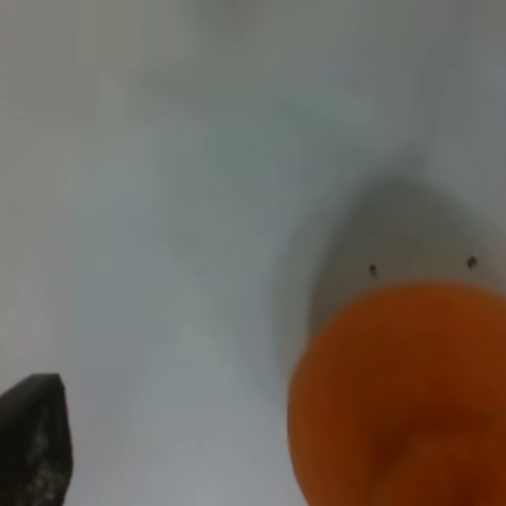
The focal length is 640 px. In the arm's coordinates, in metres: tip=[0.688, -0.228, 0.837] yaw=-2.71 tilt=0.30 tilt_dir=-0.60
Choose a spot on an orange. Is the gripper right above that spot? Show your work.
Orange: pixel (435, 401)
Going straight down, the gripper lands at: (323, 304)
Error right in the picture ~ 0.033 m
Error up in the picture ~ -0.015 m
Picture right, in the arm's axes = (cos(yaw), sin(yaw)) = (cos(-2.71), sin(-2.71)) = (-0.908, -0.418)
Picture up, in the arm's axes = (-sin(yaw), cos(yaw)) = (0.418, -0.908)
Move = error right * picture right + error up * picture up = 0.033 * (-0.908, -0.418) + (-0.015) * (0.418, -0.908) = (-0.036, 0.000) m
New position = tip + move = (0.688, -0.228) + (-0.036, 0.000) = (0.652, -0.228) m
Length of the move = sqrt((-0.036)**2 + 0.000**2) = 0.036 m
Lined up (within 0.02 m)? 0.036 >= 0.02, so no
